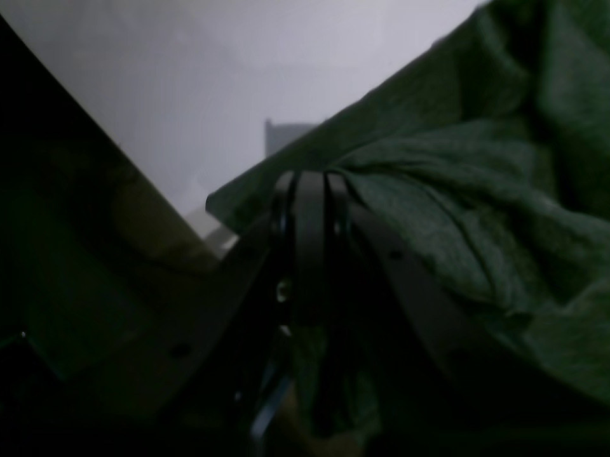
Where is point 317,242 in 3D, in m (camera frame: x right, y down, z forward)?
(0.003, 0.004, 0.094)

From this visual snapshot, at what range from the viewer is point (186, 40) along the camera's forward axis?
7.73 inches

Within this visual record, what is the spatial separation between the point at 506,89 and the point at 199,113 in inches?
6.30

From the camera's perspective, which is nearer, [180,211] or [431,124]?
[431,124]

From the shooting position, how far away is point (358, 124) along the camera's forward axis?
0.525 ft

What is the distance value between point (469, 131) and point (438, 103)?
0.02 m

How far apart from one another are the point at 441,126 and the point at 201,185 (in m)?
0.14

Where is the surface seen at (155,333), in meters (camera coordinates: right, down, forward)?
(-0.026, 0.018, 0.062)

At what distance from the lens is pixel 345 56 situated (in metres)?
0.17

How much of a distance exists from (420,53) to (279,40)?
72mm

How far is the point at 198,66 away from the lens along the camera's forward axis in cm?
19.9

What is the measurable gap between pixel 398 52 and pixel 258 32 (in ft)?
0.24

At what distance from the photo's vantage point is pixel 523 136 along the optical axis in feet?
0.46

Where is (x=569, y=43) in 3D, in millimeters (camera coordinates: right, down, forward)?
(103, -72, 130)

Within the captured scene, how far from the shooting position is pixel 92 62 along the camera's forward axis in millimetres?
218

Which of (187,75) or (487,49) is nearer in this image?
(487,49)

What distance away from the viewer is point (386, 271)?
2.92 inches

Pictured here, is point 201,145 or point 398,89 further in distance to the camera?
point 201,145

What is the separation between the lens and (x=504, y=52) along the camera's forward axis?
137 mm

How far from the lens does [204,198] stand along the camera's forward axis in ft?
0.72

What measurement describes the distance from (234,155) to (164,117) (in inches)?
1.99
